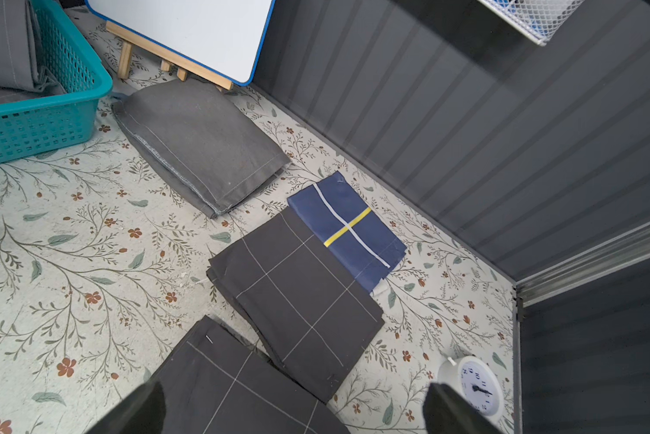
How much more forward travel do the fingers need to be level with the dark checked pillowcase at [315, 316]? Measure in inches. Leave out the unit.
10.5
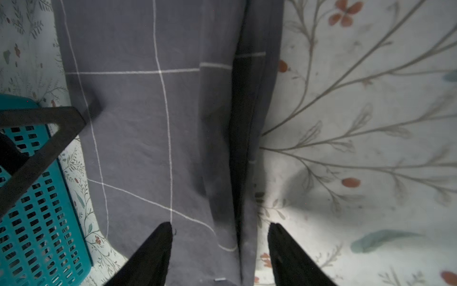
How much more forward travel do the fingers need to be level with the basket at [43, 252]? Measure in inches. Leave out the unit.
2.6
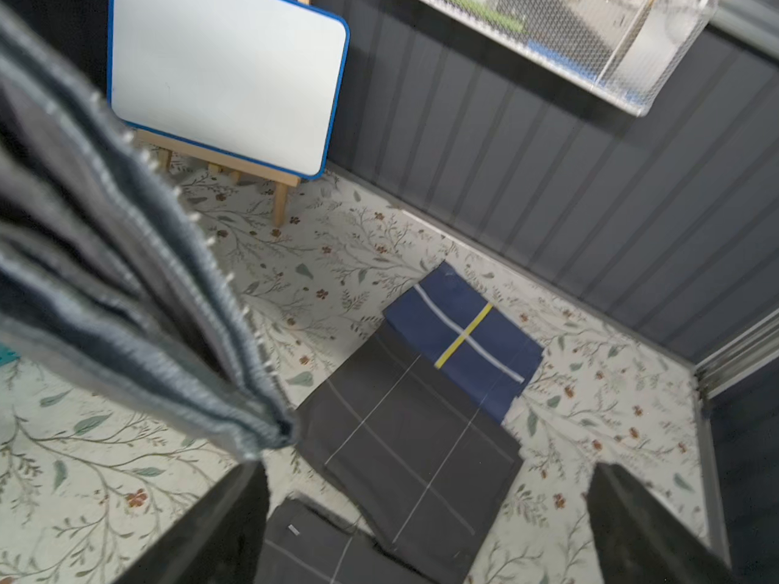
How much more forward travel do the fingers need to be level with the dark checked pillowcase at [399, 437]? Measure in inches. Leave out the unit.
10.6
